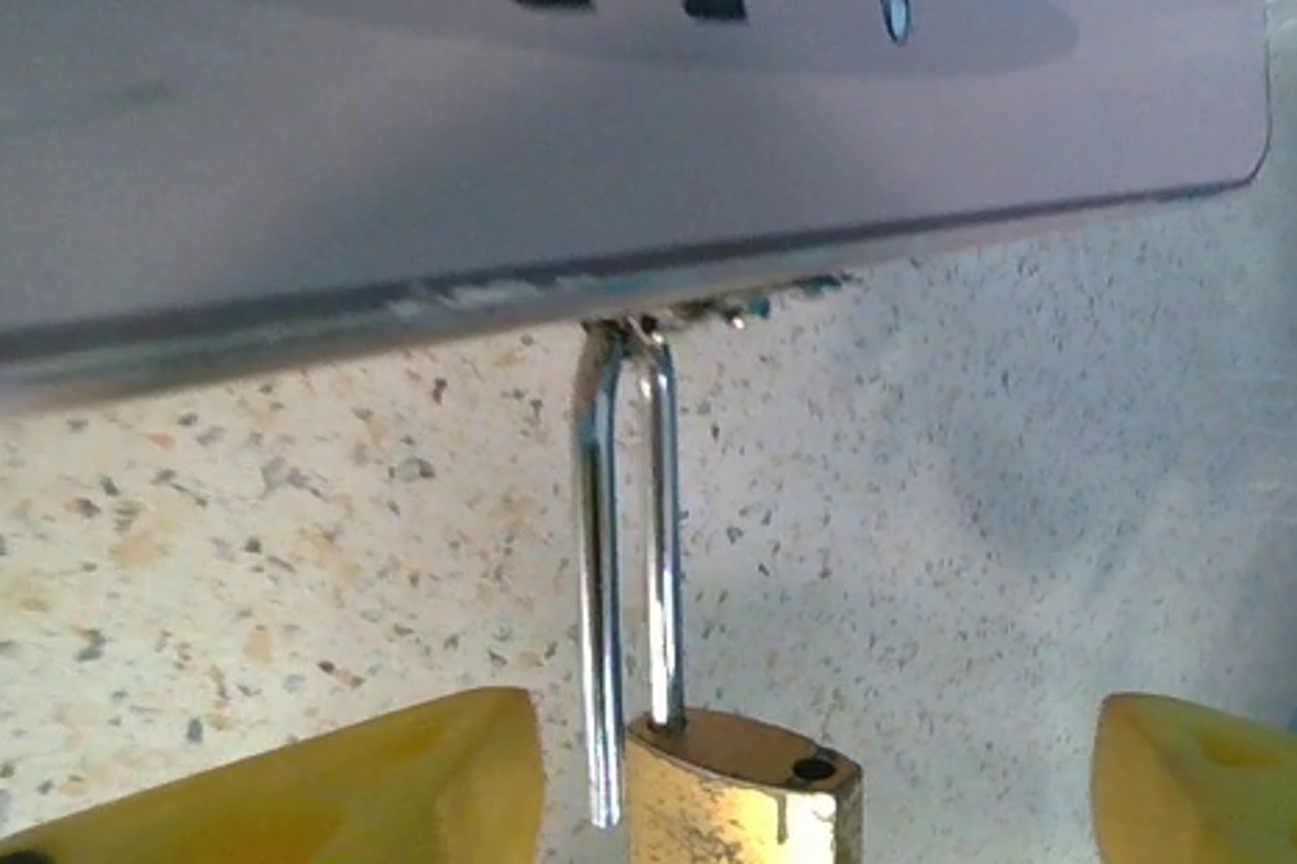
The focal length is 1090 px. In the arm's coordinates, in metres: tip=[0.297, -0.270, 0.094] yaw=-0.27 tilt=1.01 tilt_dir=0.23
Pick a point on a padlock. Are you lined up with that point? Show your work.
Padlock: at (740, 807)
Where the gripper would land if lowered vertically: (308, 592)
Error right in the image ≈ 0.015 m
Error up in the image ≈ -0.017 m
Image right, in the arm's axes = (cos(yaw), sin(yaw)) = (cos(-0.27), sin(-0.27)) = (0.964, -0.267)
Image up, in the arm's axes = (-sin(yaw), cos(yaw)) = (0.267, 0.964)
Move = error right * image right + error up * image up = 0.015 * (0.964, -0.267) + (-0.017) * (0.267, 0.964) = (0.010, -0.020) m
Goal = tip + move = (0.297, -0.270) + (0.010, -0.020) = (0.307, -0.290) m
Distance to move = sqrt(0.010^2 + (-0.020)^2) = 0.022 m
Lined up (within 0.02 m)? 0.022 >= 0.02, so no
